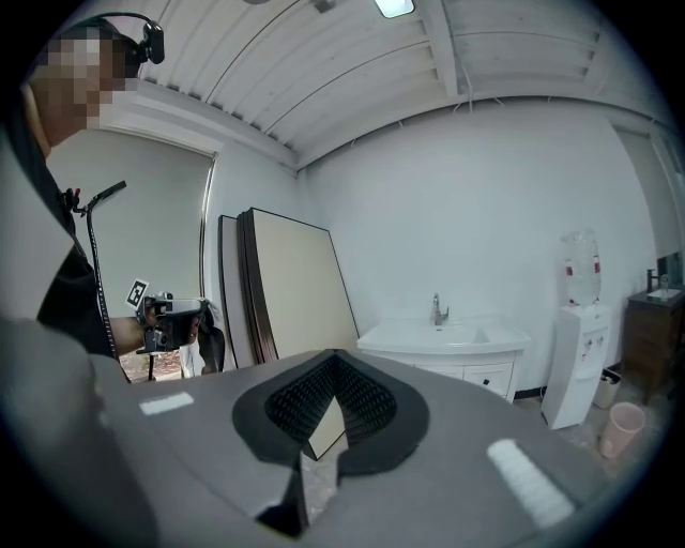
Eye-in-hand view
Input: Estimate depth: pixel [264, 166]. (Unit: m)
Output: 1.616 m.
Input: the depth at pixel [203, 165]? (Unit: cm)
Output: 118.9 cm.
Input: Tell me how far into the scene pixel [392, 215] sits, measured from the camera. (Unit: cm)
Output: 142.7 cm.
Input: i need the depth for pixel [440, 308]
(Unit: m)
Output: 1.193 m.
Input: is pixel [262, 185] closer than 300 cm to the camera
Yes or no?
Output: Yes.
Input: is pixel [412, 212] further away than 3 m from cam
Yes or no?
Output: No.
